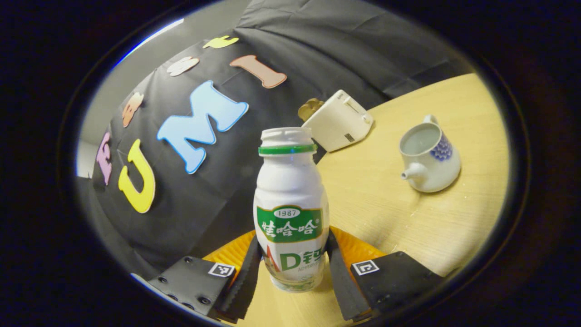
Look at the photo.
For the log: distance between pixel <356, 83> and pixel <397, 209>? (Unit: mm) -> Just about 706 mm.
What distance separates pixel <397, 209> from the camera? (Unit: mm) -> Roughly 152 mm.
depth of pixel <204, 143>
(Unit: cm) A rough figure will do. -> The camera is 47 cm from pixel <204, 143>.
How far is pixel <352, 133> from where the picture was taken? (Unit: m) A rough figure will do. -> Looks like 0.40 m.
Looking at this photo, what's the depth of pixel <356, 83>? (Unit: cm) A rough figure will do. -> Roughly 58 cm from the viewpoint.
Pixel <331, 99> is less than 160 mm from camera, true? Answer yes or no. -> No.
